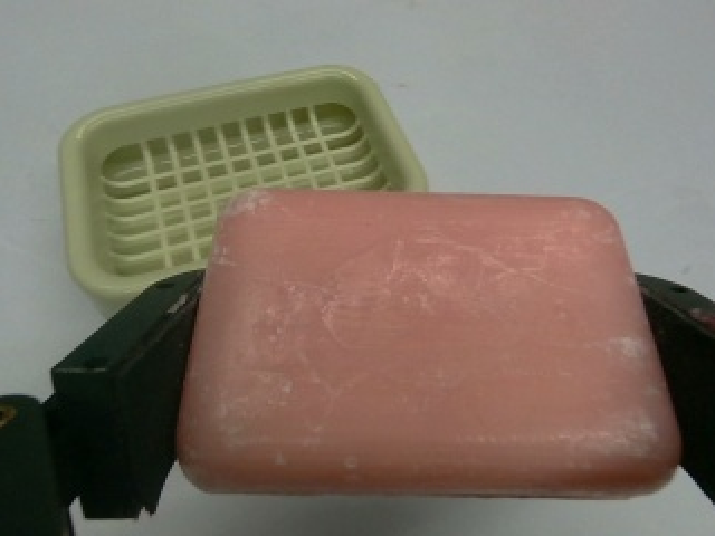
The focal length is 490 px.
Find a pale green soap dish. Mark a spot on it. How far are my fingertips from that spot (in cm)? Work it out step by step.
Where the fingertips would meet: pixel (405, 300), depth ≈ 11.4 cm
Pale green soap dish: pixel (296, 128), depth ≈ 21.0 cm
Ahead = object depth - fingertip depth = 21.0 - 11.4 = 9.6 cm
Right of the fingertips ≈ -3.9 cm
Down from the fingertips ≈ -6.8 cm
Distance = sqrt(ahead^2 + right^2 + down^2) = sqrt(9.6^2 + (-3.9)^2 + (-6.8)^2) = 12.4 cm
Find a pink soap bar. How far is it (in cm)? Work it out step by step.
Pixel: (425, 360)
Edge pixels: (194, 340), (652, 346)
Size in pixels = sqrt((652 - 194)^2 + (346 - 340)^2) = 458 px
Actual size ≈ 7.1 cm
Distance = focal length * actual size / size in pixels = 490 * 7.1 / 458 = 7.6 cm
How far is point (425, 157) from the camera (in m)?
0.221
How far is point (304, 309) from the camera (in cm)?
7.5
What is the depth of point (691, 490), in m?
0.156
